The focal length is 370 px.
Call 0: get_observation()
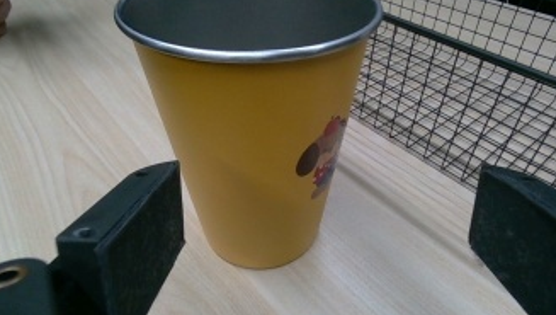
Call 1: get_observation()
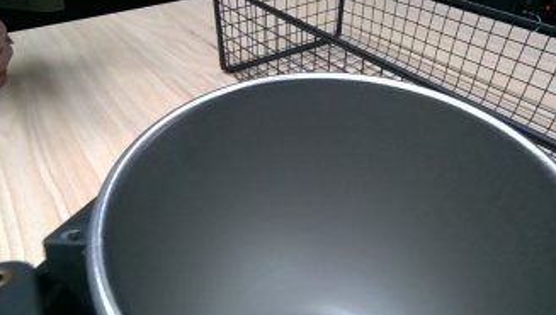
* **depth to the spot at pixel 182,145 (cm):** 8
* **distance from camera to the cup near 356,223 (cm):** 10
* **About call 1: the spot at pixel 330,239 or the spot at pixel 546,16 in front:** spot at pixel 330,239
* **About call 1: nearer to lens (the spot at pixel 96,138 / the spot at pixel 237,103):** spot at pixel 237,103
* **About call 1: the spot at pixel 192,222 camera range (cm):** 9
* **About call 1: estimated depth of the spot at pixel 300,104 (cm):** 9
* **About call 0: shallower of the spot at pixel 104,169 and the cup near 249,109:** cup near 249,109
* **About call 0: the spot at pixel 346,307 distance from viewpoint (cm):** 16
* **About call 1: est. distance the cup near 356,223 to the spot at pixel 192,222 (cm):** 5
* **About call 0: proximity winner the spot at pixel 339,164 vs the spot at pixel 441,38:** spot at pixel 441,38
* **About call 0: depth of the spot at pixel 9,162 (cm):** 23
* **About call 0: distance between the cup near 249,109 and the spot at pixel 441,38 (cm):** 13
